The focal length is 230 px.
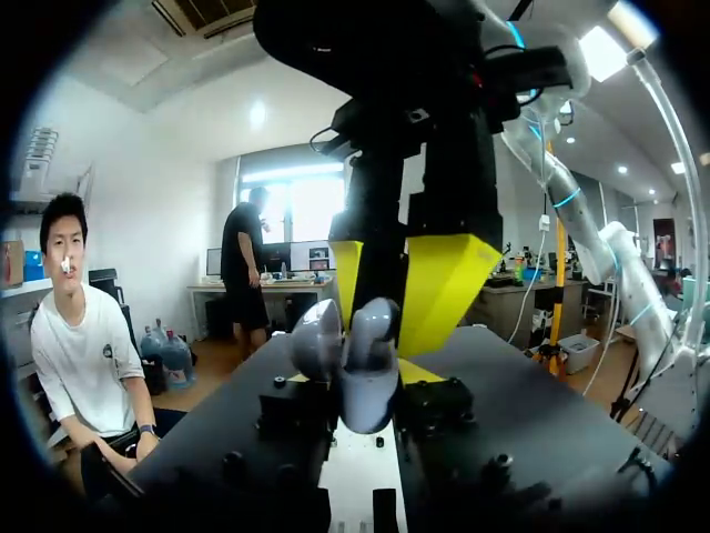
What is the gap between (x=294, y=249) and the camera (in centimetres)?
255.7

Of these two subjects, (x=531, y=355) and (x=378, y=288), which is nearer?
(x=378, y=288)

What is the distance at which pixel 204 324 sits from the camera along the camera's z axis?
249.1cm

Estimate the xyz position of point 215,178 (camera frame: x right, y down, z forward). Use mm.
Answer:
(-2170, -1354, 2686)

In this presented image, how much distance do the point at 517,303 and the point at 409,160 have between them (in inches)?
89.20

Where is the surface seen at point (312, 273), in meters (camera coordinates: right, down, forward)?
(-0.592, 0.024, 2.563)

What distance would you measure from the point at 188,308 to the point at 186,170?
1.707 metres

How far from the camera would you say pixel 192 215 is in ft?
7.500

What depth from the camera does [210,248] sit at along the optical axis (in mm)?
2679

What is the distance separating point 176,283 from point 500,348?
293.7 centimetres

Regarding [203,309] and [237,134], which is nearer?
[237,134]

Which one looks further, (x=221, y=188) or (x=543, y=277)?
(x=221, y=188)

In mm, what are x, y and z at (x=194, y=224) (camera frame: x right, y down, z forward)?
(-2169, -594, 2349)

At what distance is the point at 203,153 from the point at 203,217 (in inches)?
35.64

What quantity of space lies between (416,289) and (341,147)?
10.2 centimetres

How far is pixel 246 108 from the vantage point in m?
1.761

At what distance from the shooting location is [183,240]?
2.156m

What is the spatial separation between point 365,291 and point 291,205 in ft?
10.270

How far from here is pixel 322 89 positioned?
67.61 inches

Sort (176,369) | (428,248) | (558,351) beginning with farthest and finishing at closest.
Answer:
(176,369) > (558,351) > (428,248)

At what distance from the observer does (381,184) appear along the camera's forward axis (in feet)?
0.299

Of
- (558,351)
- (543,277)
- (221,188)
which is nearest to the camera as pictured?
(558,351)

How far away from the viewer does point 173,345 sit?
1.305 metres
